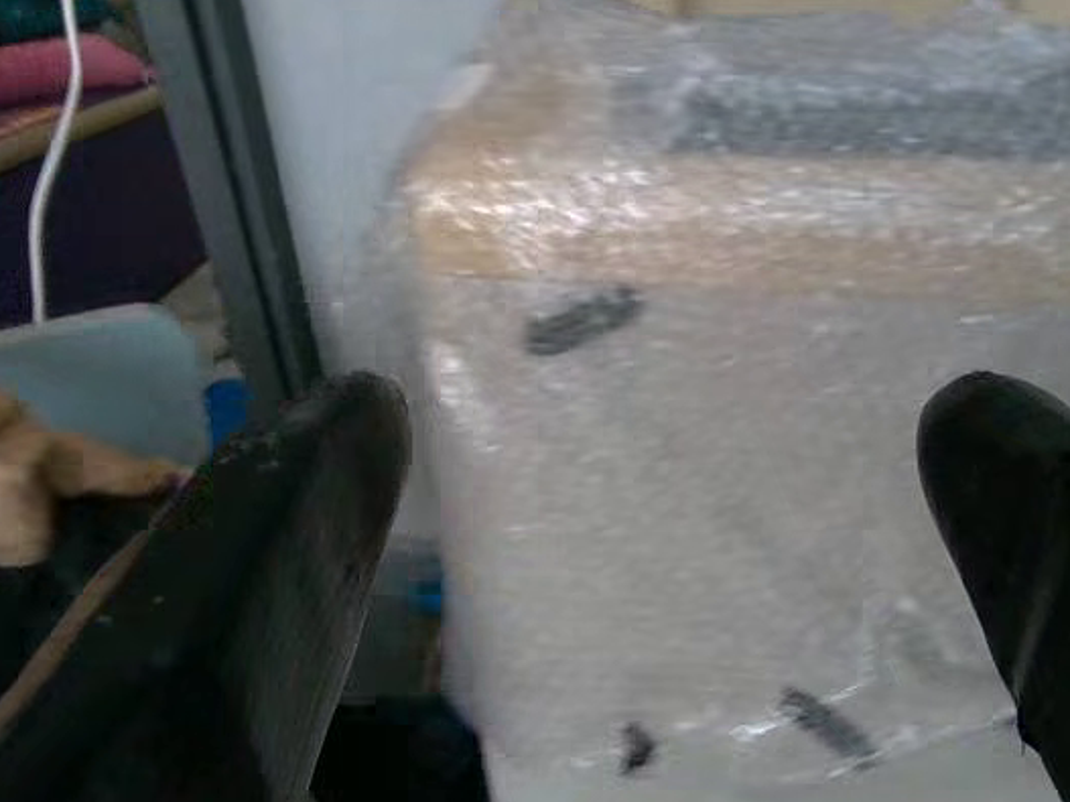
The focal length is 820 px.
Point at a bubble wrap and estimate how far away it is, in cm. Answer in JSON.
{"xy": [713, 244], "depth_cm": 33.5}
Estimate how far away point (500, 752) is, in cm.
48.8
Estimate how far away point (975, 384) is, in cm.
9.5
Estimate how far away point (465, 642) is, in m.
0.45
